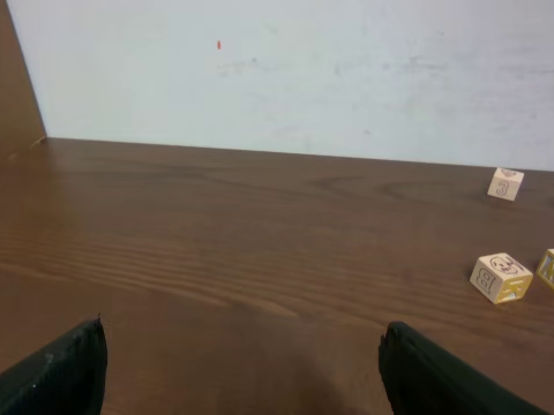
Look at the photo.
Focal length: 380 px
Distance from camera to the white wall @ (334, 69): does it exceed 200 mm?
yes
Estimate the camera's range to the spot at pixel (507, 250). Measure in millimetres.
410 mm
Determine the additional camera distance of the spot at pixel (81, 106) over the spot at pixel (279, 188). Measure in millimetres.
114 mm
